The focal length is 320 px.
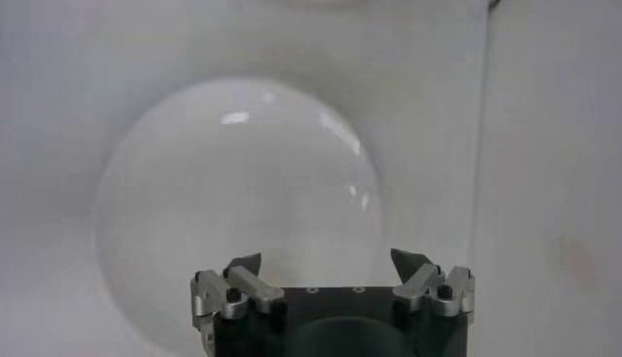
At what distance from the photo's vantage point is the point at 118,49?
1.101 ft

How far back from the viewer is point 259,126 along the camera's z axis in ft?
1.239

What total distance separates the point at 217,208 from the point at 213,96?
0.126m

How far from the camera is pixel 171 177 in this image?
0.349m

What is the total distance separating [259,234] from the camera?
1.256ft

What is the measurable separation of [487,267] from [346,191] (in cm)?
23.5

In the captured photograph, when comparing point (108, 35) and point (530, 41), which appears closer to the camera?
point (108, 35)

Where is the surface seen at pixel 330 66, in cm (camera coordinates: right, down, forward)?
(2.1, -14.9, 41.4)

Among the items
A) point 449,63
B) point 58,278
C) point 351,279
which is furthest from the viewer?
point 449,63

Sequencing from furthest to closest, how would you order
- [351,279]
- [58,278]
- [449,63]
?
[449,63] → [351,279] → [58,278]

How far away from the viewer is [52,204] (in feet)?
1.039

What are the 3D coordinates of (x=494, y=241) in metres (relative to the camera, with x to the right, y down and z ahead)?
(0.252, 0.083, 0.449)

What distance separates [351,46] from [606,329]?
41.5 cm

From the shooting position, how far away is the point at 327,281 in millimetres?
411

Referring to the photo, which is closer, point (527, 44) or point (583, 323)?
point (583, 323)

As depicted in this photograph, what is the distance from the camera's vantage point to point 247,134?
374mm

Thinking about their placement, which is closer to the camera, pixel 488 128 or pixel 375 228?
pixel 375 228

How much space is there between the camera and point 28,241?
1.017ft

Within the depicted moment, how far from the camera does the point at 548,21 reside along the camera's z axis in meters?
0.418

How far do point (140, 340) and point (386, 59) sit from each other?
0.452 m

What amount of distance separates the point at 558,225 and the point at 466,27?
0.312 m

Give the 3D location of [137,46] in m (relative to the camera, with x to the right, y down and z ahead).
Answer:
(-0.189, -0.146, 0.341)

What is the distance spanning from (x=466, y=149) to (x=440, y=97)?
0.292ft
